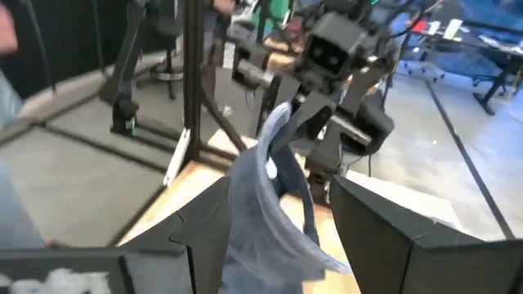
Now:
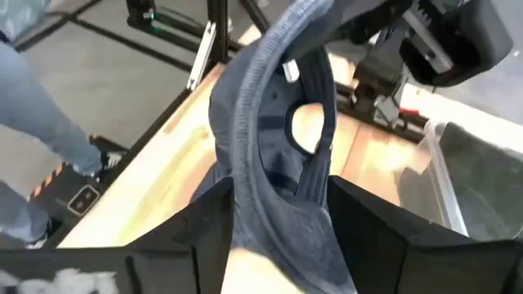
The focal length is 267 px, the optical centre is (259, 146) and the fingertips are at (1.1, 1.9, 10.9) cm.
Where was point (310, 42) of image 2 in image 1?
[278, 143]
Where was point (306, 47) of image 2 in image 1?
[276, 147]
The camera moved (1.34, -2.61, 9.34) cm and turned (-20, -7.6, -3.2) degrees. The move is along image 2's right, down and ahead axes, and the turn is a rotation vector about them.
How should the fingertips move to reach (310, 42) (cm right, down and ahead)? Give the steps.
Same point in image 1: (278, 143)
Lens distortion: too large to triangulate
Estimated depth ≈ 13.9 cm
Right of the camera = (x - centre x) × depth / focal length = (310 - 259) × 13.9 / 267 = 2.7 cm
Down from the camera = (y - centre y) × depth / focal length = (42 - 146) × 13.9 / 267 = -5.4 cm
Offset = (right, down, depth) - fingertips = (2.7, -5.4, 13.9) - (1.1, 1.9, 10.9) = (1.6, -7.3, 3.0) cm
Between the fingers? no
